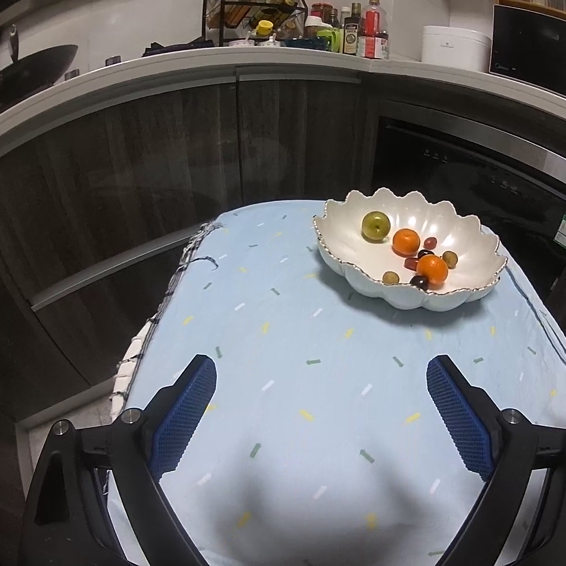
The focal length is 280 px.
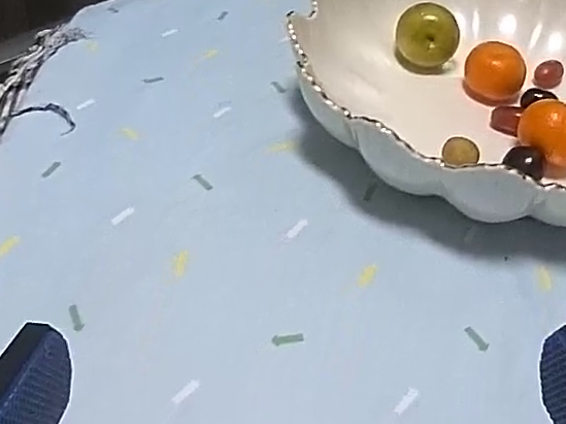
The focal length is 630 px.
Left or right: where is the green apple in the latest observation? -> right
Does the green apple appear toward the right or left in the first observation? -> right
